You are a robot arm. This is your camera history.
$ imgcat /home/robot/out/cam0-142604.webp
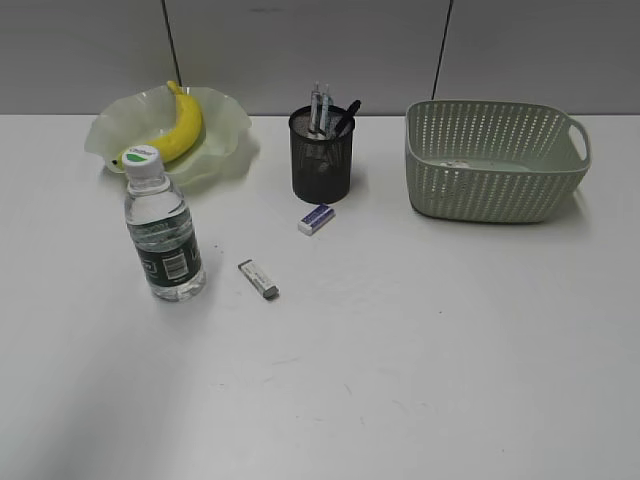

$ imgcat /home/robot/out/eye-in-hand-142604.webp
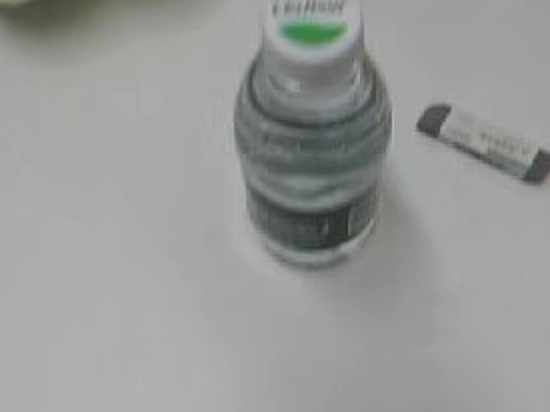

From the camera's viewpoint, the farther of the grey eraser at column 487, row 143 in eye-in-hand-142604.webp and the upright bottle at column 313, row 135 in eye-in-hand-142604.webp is the grey eraser.
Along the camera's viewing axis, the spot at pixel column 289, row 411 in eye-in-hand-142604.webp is 426 millimetres out.
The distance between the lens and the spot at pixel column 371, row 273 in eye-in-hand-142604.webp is 447 millimetres.
